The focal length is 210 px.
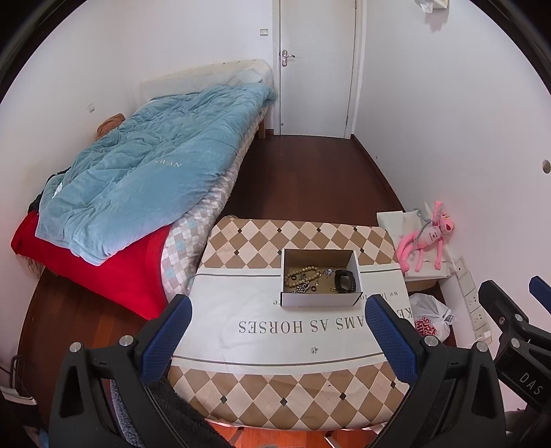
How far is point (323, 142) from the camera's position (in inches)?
88.11

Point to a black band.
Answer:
(345,281)

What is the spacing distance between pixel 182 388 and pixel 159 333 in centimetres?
40.9

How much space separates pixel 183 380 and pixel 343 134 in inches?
106.38

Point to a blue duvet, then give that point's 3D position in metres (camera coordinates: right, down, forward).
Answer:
(148,179), at (-0.394, -0.167, 0.547)

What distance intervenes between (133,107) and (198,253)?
2.681 meters

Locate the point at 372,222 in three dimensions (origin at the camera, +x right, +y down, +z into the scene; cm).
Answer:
(64.7, -7.8, 134.2)

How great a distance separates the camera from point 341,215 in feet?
4.533

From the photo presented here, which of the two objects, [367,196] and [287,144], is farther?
[287,144]

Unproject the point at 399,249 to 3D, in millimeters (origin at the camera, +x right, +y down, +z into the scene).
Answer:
(575, 73, 878)

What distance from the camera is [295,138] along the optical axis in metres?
2.301

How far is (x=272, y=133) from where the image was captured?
2.360 meters

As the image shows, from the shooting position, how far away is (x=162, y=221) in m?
0.555

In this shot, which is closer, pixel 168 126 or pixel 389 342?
pixel 389 342

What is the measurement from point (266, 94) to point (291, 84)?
595 millimetres

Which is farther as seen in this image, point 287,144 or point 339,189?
point 287,144

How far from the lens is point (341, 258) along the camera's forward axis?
0.526 metres

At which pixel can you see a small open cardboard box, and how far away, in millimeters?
[320, 302], 458 millimeters

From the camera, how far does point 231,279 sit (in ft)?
1.734

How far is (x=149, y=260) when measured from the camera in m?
0.511

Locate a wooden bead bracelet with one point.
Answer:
[303, 274]
